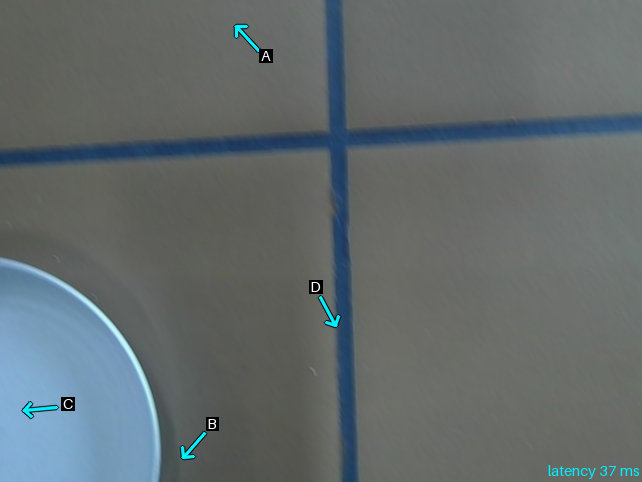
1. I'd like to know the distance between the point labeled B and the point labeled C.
roughly 4.3 inches
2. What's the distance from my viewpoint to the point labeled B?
roughly 14.6 inches
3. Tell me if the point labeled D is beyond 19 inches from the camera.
no
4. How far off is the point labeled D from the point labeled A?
roughly 7.7 inches
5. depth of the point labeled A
roughly 14.1 inches
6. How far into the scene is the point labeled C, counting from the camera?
roughly 14.7 inches
